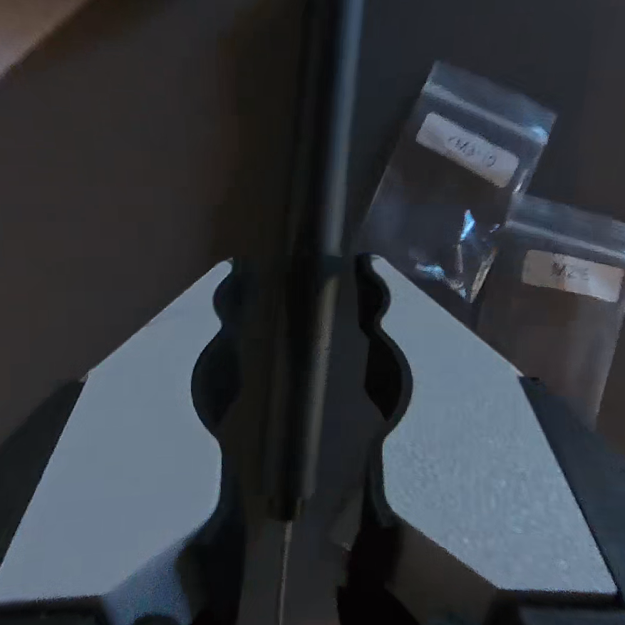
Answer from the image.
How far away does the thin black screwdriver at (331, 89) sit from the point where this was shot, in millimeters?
It's about 153mm away.
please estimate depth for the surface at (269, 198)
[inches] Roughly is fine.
Around 7in.
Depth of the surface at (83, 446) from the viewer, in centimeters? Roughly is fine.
About 8cm.
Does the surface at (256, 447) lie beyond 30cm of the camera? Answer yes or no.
No.
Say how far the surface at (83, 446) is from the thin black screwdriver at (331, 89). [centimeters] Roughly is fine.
About 11cm.
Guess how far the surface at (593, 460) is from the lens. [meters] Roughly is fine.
About 0.08m from the camera.
